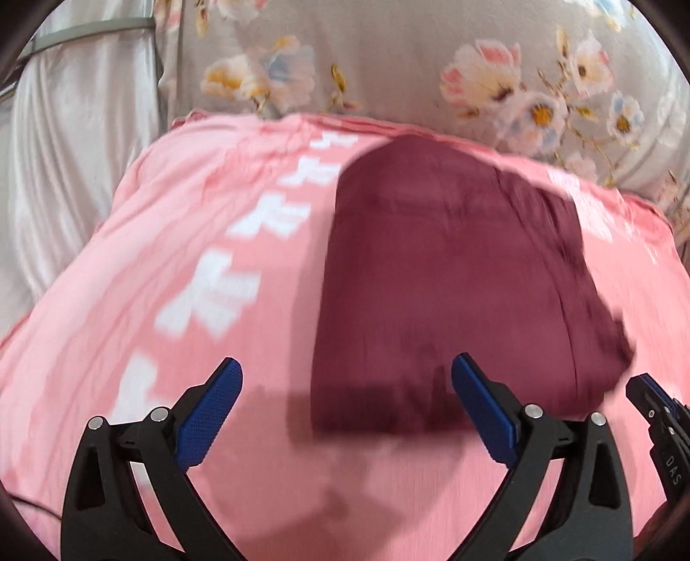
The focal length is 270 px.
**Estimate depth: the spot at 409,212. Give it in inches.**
7.1 in

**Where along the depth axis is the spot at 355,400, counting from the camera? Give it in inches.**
4.9 in

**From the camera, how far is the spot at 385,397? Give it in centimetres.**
12.1 cm

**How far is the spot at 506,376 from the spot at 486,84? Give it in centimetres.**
55.8 cm

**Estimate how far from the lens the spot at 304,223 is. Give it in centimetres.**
32.7 cm

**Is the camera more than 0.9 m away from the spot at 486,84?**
no

